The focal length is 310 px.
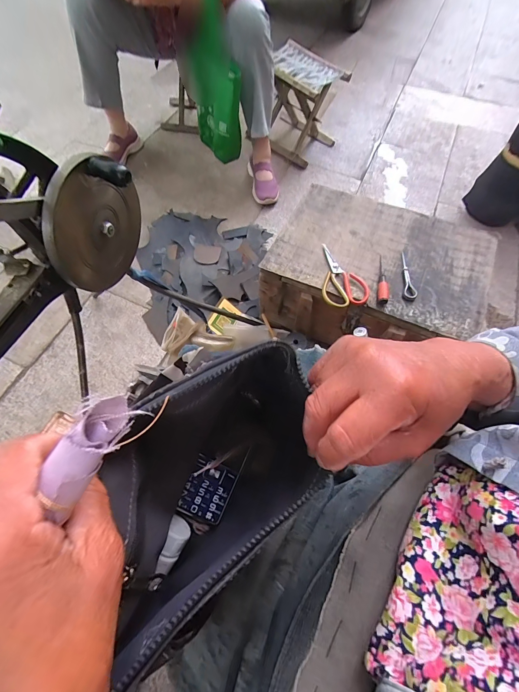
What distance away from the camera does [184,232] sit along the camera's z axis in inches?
38.77

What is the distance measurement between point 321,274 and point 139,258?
586 mm

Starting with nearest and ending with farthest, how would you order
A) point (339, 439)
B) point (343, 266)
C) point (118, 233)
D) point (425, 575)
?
point (339, 439) < point (425, 575) < point (118, 233) < point (343, 266)

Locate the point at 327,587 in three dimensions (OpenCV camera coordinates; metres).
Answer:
(0.055, 0.195, 0.247)

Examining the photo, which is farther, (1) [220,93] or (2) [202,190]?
(2) [202,190]

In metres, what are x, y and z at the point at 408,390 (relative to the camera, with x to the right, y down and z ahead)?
(0.079, 0.023, 0.161)

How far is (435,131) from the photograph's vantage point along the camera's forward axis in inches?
46.10

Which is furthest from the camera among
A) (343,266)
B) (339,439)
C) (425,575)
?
(343,266)

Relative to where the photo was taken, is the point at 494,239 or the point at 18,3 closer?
the point at 494,239

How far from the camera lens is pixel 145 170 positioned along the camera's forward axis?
3.924 ft

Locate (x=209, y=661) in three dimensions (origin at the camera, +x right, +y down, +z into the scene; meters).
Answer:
(-0.041, 0.259, 0.251)

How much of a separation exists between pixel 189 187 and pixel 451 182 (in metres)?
0.952

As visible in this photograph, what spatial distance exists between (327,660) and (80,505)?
0.733ft

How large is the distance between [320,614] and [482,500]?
153 mm

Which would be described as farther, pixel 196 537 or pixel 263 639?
pixel 196 537

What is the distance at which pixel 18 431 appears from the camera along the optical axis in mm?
740

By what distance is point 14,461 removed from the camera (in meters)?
0.125

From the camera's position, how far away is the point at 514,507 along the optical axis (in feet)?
0.619

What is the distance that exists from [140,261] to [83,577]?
962mm

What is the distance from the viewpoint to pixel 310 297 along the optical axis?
0.716m

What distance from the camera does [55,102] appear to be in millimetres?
1327

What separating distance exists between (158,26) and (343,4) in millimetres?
1029

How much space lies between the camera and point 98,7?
33.67 inches
